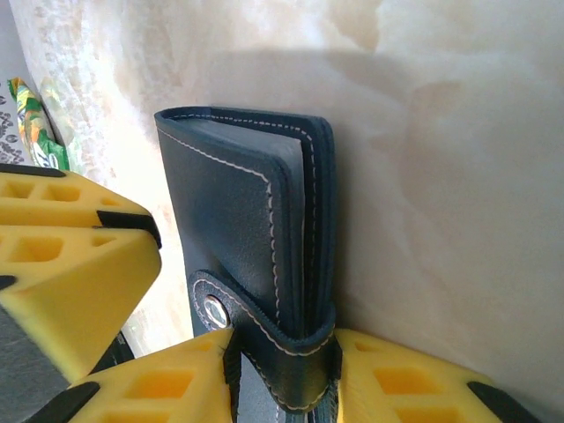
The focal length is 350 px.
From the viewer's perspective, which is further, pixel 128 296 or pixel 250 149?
pixel 128 296

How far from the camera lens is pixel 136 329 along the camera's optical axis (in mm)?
362

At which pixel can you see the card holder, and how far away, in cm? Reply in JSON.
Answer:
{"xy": [230, 212], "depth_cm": 8.3}

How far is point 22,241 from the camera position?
0.282 ft

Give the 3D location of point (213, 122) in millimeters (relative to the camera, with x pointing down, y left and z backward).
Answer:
(-27, 20, -101)

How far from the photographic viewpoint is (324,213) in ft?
0.244

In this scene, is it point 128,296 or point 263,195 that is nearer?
point 263,195

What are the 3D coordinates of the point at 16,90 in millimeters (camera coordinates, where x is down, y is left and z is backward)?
(-168, 357, -461)

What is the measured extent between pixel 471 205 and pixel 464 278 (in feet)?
0.046

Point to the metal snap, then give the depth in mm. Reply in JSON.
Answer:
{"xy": [213, 308], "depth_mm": 105}

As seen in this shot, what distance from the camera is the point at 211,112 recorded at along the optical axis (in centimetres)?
10.7

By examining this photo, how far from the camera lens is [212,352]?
75 mm

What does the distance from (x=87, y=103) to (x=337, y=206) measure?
0.246m

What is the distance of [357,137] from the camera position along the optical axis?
0.073 meters

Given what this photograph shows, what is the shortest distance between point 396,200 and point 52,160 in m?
0.463

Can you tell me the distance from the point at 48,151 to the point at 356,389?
0.462m

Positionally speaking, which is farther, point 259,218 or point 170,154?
point 170,154

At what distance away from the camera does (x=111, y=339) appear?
0.313 feet

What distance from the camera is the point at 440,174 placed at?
6.1 cm
